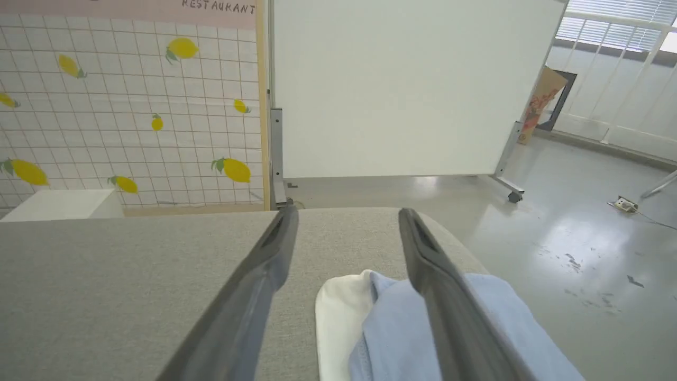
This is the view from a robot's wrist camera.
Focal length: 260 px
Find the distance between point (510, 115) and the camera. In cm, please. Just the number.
120.3
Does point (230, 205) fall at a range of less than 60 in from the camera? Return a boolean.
True
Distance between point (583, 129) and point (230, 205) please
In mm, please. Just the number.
2780
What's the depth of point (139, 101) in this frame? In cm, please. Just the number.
70.9
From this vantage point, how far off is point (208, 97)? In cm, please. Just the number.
74.2
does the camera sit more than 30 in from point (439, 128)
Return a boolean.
True
